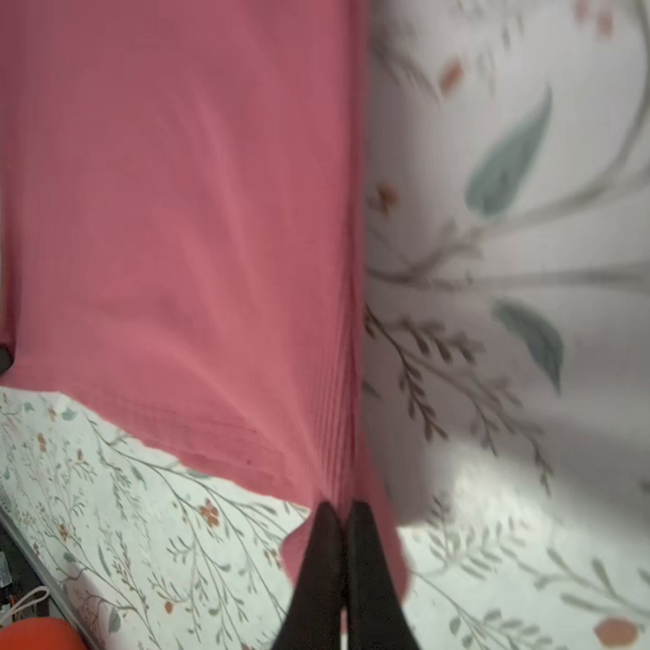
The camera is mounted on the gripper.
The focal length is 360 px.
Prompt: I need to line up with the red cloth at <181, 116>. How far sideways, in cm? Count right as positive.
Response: -6.1

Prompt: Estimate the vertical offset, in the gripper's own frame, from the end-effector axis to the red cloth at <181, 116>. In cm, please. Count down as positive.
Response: -8.9

